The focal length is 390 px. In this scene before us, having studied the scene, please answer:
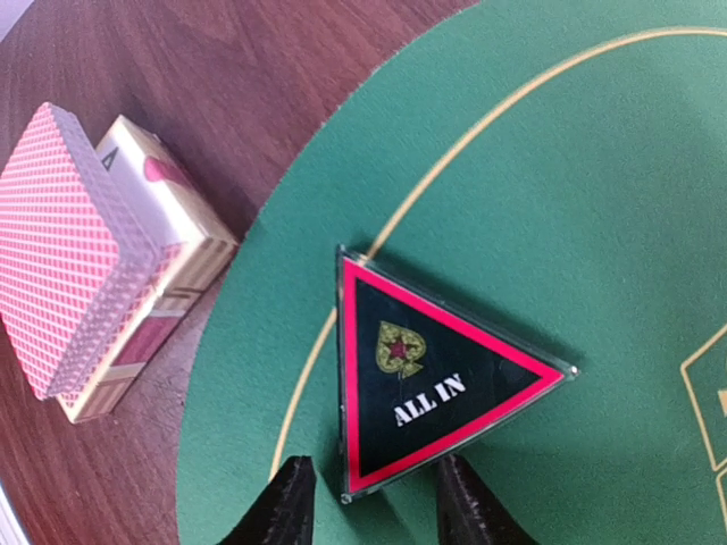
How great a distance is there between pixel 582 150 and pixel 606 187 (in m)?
0.01

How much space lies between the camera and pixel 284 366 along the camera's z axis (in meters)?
0.11

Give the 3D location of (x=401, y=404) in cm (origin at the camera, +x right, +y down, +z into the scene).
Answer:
(0.8, 3.2, 8.9)

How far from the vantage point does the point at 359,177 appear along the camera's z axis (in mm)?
108

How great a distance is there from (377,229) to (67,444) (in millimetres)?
168

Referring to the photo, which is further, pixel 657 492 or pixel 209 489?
pixel 209 489

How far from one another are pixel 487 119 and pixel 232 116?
8.5 centimetres

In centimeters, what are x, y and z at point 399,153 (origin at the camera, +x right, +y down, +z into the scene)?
(0.9, -3.3, 10.7)

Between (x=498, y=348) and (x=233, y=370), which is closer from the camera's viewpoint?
(x=498, y=348)

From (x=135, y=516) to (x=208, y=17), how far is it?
21.2 cm

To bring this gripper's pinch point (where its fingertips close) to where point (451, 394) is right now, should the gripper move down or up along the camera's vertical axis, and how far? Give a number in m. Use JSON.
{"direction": "up", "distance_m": 0.025}

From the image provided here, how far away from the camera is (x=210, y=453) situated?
10.9 cm

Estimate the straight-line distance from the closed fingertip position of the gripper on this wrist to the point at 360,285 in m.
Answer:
0.05

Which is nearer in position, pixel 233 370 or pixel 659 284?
pixel 659 284

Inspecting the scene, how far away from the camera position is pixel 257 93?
0.12 m

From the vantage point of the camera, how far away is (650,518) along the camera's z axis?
0.08m

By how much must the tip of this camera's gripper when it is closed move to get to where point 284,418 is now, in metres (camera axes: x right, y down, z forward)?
(-0.026, -0.011, 0.013)

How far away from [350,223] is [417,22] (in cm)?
7.5

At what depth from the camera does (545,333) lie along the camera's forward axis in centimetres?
9.3

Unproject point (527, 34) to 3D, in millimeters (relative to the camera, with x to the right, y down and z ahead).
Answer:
(51, -76, 102)

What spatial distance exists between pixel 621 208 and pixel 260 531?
0.12m

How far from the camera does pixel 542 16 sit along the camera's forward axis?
101 mm

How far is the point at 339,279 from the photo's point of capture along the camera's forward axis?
9.6cm

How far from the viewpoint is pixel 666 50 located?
0.300 feet

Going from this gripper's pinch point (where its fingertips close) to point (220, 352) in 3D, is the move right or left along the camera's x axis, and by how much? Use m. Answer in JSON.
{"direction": "left", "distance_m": 0.047}
